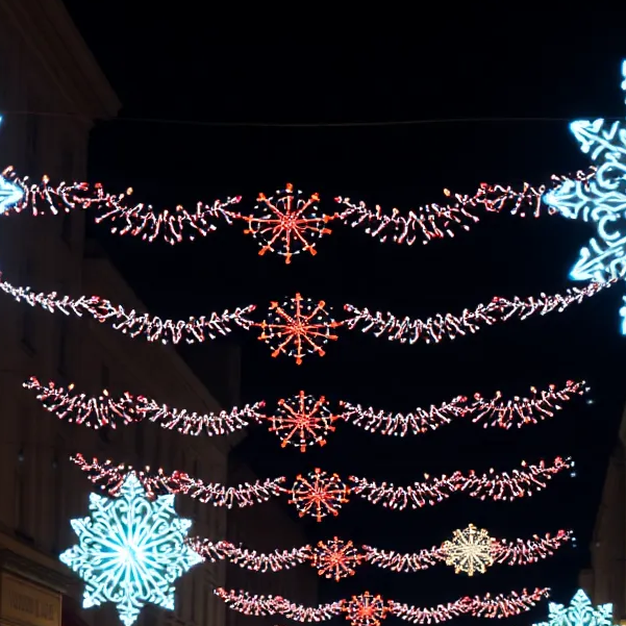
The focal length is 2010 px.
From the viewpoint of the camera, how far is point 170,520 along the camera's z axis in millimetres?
37914

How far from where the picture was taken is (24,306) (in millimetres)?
39288

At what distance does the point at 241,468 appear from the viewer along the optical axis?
240ft

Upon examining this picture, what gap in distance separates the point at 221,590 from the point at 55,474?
19.0 meters

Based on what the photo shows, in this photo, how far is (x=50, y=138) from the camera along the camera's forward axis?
138 ft

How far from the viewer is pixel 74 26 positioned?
41.2 m

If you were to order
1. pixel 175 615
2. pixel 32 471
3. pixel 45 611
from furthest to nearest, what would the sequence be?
pixel 175 615 > pixel 32 471 > pixel 45 611

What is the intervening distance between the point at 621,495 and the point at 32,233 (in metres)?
40.5

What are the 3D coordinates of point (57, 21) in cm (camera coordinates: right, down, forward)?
(-507, -580, 4002)

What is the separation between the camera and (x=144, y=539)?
3766cm

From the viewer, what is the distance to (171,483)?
56.4 metres

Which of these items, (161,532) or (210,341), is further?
(210,341)

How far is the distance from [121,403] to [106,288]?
3.62 metres

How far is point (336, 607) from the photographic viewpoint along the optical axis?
5667cm

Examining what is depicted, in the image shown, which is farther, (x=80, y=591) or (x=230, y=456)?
(x=230, y=456)

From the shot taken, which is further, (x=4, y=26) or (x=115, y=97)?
(x=115, y=97)

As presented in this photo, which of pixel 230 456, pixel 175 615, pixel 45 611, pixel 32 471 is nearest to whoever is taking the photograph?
pixel 45 611

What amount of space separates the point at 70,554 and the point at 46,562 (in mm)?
2187

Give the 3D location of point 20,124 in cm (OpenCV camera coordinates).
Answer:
(-566, -364, 3891)

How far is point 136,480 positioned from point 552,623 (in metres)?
25.3

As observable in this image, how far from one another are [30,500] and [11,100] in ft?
26.8

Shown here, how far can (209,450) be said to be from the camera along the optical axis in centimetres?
6512

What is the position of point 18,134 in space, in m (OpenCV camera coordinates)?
(-5.67, -3.43, 38.72)
